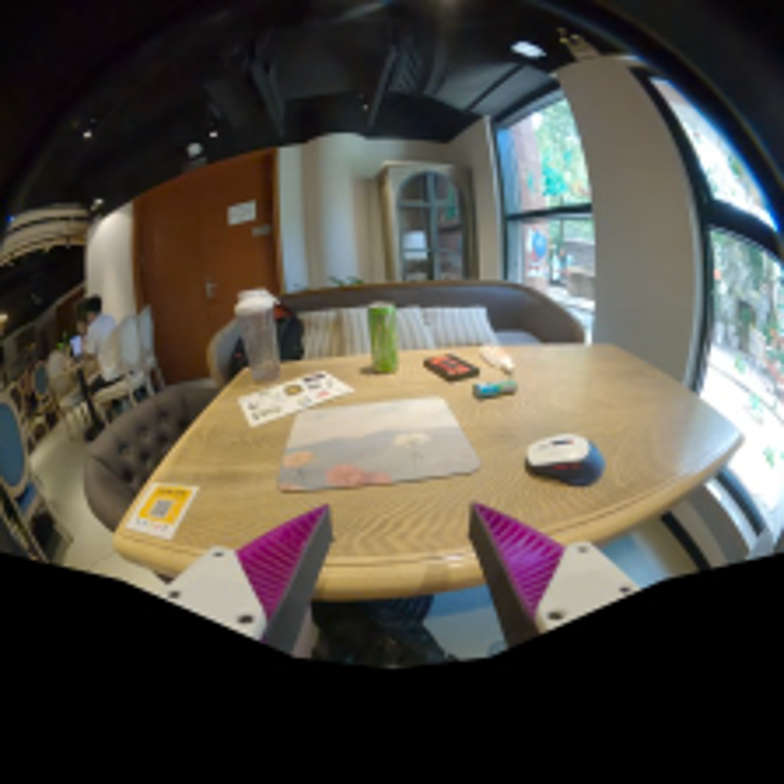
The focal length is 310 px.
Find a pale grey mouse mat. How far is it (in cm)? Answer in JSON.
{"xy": [379, 442], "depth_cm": 43.4}
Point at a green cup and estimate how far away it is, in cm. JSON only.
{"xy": [383, 337], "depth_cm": 64.5}
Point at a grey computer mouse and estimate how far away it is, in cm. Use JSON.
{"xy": [565, 456], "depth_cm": 31.7}
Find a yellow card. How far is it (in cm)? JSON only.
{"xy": [162, 512], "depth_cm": 29.3}
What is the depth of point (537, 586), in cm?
7.5
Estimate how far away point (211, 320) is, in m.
2.890
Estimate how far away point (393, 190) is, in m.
2.306
